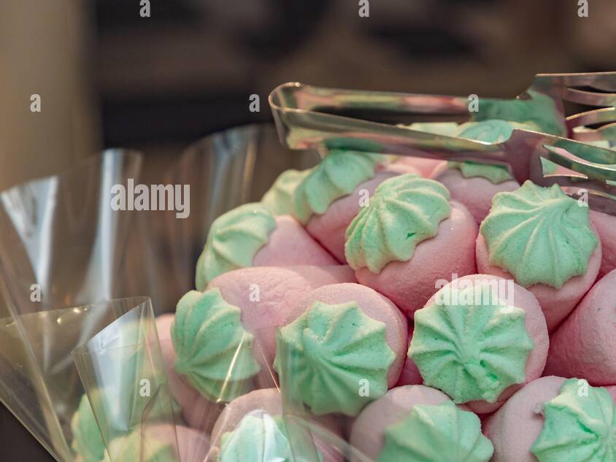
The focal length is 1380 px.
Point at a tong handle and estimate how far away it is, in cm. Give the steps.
Position in the image: (372, 133)
Endpoints: (271, 109), (503, 149)
Apparent size = √((503 - 271)² + (149 - 109)²) = 235 px
True size ≈ 8.2 cm
Depth = focal length · true size / apparent size = 1380 · 8.2 / 235 = 48.2 cm
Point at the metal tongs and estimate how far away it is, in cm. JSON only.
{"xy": [524, 144], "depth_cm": 46.5}
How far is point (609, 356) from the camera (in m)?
0.43
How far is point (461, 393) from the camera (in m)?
0.41
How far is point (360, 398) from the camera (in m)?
0.41
